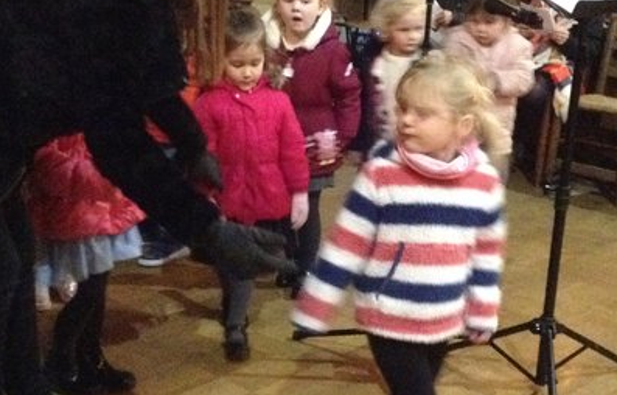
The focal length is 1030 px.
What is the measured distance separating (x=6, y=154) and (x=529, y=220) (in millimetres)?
3115

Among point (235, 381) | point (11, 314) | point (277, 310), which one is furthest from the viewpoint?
point (277, 310)

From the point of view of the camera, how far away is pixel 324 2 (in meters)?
3.39

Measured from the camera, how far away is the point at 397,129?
7.13ft

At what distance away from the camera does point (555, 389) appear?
2860mm

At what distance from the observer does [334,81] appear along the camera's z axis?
3424 millimetres

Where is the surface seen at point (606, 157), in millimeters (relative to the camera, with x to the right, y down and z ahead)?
(1599, -212, 5471)

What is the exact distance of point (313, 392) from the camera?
297 cm

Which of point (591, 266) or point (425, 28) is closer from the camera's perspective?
point (425, 28)

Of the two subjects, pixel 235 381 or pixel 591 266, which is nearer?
pixel 235 381

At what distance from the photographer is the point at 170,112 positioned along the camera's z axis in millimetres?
2174

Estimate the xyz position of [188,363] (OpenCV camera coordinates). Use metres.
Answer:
(-0.36, 0.50, 3.13)

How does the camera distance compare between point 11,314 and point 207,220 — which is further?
point 11,314

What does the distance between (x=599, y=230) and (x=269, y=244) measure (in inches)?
117

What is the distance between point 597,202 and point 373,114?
214cm

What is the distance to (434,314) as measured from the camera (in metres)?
2.12

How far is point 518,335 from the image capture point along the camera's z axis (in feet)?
11.2

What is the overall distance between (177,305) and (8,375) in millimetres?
1036

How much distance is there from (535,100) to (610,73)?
1.32 feet

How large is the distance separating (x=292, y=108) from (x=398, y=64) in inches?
14.6

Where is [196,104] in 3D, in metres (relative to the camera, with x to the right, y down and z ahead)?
(-0.33, -0.28, 3.10)

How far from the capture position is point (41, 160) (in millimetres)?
2659

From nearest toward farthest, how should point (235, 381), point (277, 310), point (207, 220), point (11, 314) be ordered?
point (207, 220) < point (11, 314) < point (235, 381) < point (277, 310)
